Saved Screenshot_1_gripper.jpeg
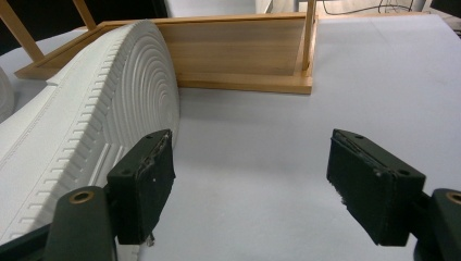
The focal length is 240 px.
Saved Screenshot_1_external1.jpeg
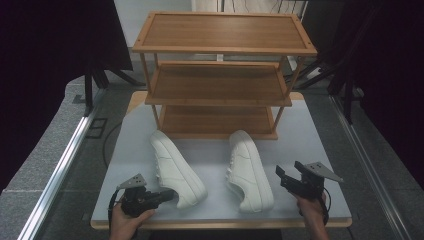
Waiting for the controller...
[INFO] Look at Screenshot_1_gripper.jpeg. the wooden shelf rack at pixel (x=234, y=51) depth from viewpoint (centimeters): 34
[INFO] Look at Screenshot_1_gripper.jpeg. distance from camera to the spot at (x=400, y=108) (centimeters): 22
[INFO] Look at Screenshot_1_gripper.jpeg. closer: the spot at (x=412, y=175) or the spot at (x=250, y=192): spot at (x=412, y=175)
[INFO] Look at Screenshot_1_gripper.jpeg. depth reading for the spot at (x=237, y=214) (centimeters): 17
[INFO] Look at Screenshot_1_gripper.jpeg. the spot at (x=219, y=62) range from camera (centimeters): 32
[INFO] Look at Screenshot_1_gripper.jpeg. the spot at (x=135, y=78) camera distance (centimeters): 16
